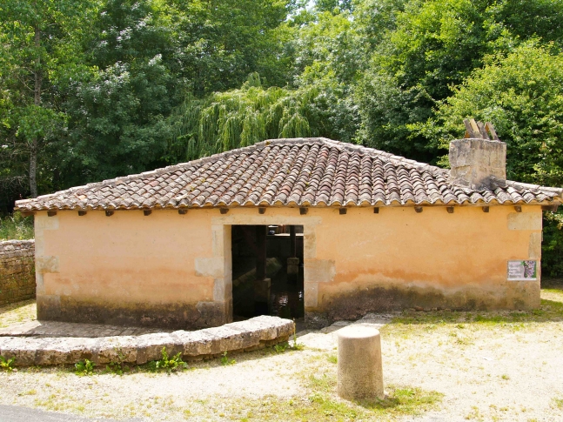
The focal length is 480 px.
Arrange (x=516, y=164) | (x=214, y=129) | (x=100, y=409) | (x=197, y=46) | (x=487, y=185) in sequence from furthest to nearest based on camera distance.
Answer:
(x=197, y=46) → (x=214, y=129) → (x=516, y=164) → (x=487, y=185) → (x=100, y=409)

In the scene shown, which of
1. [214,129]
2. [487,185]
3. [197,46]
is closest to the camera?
[487,185]

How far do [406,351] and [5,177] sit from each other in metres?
18.3

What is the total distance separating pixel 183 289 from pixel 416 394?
581cm

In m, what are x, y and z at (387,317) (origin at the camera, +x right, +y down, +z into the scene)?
(1.91, 1.91, 8.62)

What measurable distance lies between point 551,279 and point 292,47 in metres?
20.2

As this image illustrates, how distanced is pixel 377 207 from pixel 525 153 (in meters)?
6.72

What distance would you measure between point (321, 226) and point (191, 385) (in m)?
4.44

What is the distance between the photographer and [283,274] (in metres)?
19.2

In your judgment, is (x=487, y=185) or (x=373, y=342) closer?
(x=373, y=342)

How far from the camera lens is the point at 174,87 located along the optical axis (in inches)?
846

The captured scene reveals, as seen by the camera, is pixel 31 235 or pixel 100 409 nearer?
pixel 100 409

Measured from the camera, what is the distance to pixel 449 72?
16.3 m

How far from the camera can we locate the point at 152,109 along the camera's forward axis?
64.0 feet

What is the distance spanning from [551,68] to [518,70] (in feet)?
2.79

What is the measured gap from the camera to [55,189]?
2108 centimetres

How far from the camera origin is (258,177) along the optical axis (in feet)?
34.1

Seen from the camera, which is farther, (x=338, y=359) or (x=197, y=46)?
(x=197, y=46)

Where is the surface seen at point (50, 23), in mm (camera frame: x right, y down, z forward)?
(-8982, -7287, 18599)

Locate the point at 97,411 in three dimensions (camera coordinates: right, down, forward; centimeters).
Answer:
(-186, 202, 481)

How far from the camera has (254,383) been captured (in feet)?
18.1

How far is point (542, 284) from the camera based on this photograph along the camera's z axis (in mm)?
13056

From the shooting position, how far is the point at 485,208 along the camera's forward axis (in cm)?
878
